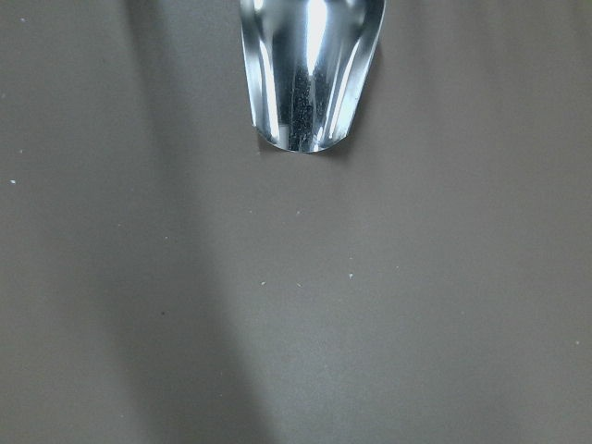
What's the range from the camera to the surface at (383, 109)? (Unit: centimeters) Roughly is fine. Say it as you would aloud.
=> Thirty-two centimetres
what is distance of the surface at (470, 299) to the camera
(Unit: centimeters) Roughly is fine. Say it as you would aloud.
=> Thirty-three centimetres
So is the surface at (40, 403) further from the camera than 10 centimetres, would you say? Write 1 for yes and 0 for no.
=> 1
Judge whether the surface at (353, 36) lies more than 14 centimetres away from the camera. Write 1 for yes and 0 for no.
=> 1
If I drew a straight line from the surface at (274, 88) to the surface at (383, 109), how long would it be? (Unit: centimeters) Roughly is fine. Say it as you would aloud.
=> Eight centimetres
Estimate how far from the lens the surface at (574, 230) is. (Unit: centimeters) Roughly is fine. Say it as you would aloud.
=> Thirty-three centimetres
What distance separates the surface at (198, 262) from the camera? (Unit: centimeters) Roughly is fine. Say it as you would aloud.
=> Thirty-three centimetres
